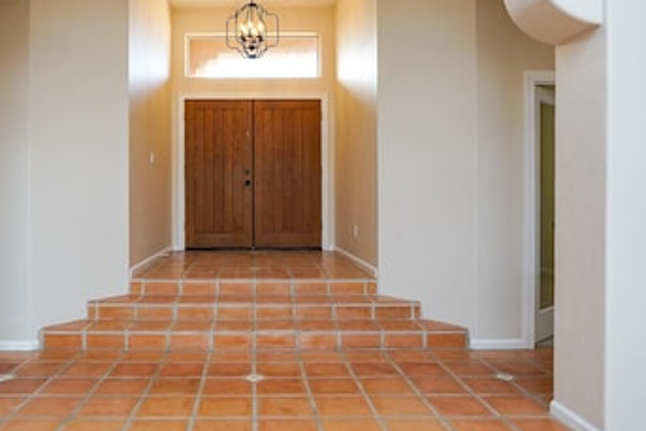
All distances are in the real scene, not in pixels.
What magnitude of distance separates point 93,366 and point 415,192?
106 inches

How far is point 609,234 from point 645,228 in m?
0.16

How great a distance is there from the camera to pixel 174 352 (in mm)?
4447

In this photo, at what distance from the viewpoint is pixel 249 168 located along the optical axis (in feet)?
25.8

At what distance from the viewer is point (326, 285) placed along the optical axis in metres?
5.35

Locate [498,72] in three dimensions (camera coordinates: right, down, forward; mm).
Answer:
(1315, -1099, 4961)

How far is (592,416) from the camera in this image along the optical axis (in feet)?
10.4

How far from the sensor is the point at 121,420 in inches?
127

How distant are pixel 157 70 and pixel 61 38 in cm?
183

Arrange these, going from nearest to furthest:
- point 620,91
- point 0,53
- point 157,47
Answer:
point 620,91, point 0,53, point 157,47

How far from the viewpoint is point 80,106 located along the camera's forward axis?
185 inches

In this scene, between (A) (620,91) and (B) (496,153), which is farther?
(B) (496,153)

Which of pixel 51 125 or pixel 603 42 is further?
pixel 51 125

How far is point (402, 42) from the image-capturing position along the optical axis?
5.05m

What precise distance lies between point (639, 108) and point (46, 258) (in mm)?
3944

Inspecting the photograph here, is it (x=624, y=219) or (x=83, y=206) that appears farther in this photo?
(x=83, y=206)

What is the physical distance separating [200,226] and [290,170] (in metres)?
1.32

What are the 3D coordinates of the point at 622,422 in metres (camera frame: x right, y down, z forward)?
(1.33, 0.92, 3.10)

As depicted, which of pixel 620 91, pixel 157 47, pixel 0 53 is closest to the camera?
pixel 620 91

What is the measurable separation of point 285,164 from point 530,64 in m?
3.60

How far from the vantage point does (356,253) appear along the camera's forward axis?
639cm

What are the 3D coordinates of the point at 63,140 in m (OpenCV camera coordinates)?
(-1.99, -0.58, 4.67)

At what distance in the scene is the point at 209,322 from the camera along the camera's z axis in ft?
15.7
